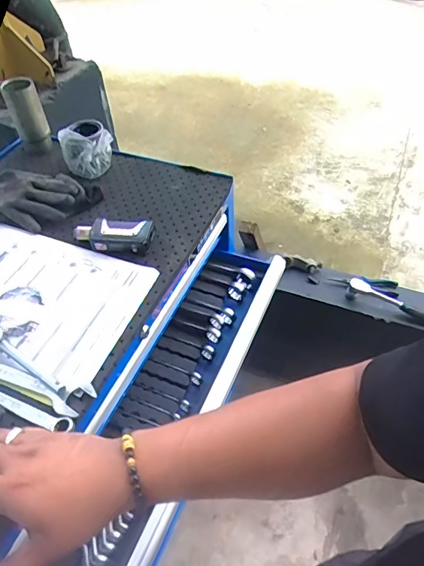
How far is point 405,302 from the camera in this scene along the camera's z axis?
115.1 centimetres

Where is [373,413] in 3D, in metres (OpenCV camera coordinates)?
(0.142, 0.115, 0.384)

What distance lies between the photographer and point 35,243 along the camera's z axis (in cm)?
70.3

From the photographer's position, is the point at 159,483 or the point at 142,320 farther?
the point at 142,320

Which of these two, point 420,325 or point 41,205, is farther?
point 420,325

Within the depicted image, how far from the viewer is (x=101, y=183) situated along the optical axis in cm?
79.1

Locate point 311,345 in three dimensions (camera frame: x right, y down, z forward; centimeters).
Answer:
(31.1, 19.4, 136.6)

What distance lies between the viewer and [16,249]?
69.7 cm

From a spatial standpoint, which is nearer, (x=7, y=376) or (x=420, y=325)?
(x=7, y=376)

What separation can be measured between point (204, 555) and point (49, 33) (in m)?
1.477

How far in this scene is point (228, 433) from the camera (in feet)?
1.202

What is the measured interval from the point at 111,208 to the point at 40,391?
352 mm

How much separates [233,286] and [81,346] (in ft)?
1.158

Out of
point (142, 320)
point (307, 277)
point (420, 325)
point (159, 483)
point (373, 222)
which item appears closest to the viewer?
point (159, 483)

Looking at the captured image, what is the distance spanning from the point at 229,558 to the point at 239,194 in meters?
1.605

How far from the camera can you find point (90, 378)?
52.6 centimetres

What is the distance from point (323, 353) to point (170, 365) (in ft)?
2.555

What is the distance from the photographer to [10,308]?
1.969 feet

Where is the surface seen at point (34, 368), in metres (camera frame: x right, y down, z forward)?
(-0.216, 0.104, 0.533)

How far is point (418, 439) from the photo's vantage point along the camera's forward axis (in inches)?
15.21

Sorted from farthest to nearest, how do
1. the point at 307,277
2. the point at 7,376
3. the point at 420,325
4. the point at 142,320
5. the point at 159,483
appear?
the point at 307,277
the point at 420,325
the point at 142,320
the point at 7,376
the point at 159,483

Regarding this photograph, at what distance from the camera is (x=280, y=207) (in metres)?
2.186

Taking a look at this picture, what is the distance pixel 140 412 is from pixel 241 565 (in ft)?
2.687
